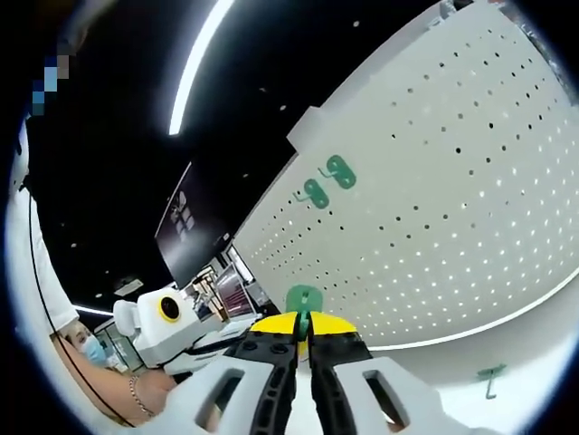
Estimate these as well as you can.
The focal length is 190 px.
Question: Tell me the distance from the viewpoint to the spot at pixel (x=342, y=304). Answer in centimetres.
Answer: 31.4 centimetres

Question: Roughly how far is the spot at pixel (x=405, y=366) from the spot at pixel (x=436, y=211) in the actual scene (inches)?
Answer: 10.1 inches

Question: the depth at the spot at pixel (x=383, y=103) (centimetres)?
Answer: 16.3 centimetres

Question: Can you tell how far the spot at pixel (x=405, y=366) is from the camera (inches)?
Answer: 8.4 inches

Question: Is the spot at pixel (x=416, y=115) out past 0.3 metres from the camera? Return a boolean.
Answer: False

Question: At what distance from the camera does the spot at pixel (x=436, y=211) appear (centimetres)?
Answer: 17.1 centimetres

